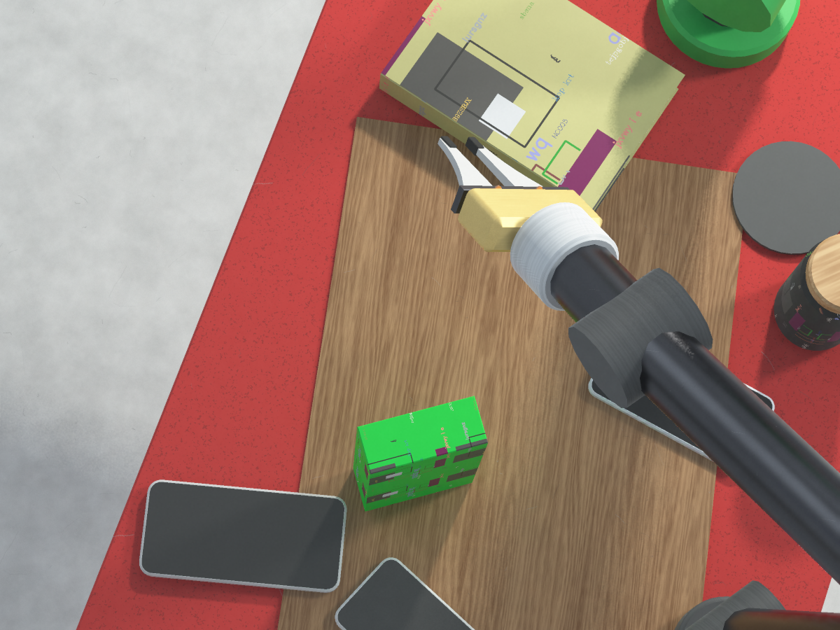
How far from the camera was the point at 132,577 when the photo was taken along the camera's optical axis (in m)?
1.771

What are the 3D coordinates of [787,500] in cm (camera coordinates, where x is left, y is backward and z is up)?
(-21.1, -128.2, -10.6)

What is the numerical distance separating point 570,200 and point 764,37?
45.2cm

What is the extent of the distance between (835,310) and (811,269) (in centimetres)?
3.7

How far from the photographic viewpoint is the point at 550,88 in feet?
6.062

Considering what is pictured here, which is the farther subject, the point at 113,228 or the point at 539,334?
the point at 113,228

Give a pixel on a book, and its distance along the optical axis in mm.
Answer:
(534, 87), 1847 mm

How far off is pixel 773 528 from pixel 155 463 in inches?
19.69

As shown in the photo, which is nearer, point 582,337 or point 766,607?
point 582,337

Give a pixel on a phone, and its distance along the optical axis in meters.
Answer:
(243, 536), 1.772 meters

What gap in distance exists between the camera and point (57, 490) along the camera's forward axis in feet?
8.624

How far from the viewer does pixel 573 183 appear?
1.829 metres

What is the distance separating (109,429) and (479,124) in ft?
3.142

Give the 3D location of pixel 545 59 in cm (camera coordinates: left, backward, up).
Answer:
(-10.4, -185.4, 21.1)

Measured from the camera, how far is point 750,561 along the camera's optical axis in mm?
1797

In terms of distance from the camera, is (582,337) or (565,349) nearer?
(582,337)

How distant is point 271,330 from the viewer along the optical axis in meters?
1.825

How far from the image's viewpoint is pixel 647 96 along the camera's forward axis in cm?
185.0

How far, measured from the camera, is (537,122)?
184.0cm
